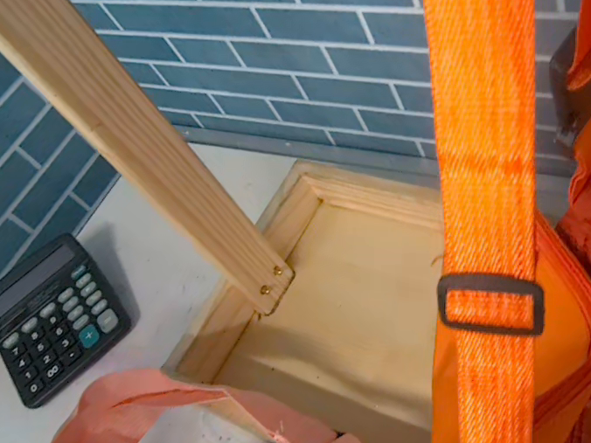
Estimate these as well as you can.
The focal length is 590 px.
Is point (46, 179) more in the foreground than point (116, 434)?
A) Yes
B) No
B
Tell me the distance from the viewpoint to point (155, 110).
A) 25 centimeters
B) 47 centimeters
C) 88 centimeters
B
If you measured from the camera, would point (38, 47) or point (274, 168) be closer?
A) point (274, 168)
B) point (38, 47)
B
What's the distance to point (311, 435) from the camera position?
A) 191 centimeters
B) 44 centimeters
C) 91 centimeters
B
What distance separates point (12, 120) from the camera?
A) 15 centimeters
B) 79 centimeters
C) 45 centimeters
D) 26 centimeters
B
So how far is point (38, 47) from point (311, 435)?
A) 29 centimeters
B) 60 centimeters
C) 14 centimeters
A
